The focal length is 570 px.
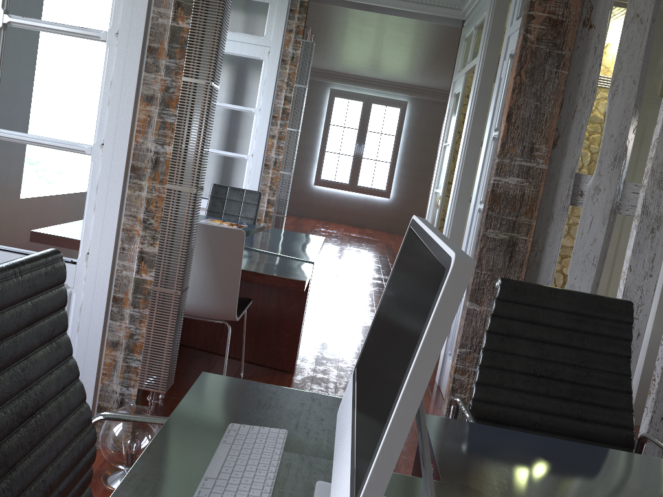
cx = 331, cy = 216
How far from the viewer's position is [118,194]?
2186 millimetres

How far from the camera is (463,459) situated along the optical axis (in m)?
1.18

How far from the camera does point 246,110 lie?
5.25 m

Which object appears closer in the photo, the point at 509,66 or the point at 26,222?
the point at 26,222

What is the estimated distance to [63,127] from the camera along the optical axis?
7.21ft

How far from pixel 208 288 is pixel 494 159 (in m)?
1.39

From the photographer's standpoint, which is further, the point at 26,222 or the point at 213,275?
the point at 213,275

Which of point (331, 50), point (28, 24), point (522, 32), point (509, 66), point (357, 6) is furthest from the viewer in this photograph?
point (331, 50)

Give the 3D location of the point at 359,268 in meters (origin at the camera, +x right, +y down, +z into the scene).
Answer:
(0.34, 0.65, 7.19)

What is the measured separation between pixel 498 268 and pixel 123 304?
1417 millimetres

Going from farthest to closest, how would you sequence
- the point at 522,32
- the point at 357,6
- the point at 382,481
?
1. the point at 357,6
2. the point at 522,32
3. the point at 382,481

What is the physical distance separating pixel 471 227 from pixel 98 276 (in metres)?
2.18

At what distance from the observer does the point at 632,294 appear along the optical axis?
2.07 meters

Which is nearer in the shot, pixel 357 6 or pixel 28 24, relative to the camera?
pixel 28 24

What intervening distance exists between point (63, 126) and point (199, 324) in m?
1.67

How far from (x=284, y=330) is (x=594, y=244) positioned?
1.90 metres

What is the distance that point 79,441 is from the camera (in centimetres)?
114

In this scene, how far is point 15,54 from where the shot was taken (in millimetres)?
2179

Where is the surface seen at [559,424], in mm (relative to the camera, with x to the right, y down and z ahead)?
(673, 615, 1690)

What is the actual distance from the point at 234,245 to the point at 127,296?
1.71 ft

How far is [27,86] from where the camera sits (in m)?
2.19

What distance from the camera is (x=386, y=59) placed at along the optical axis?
9.24 metres

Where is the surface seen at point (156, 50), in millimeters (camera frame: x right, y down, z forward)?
(-646, -612, 2115)
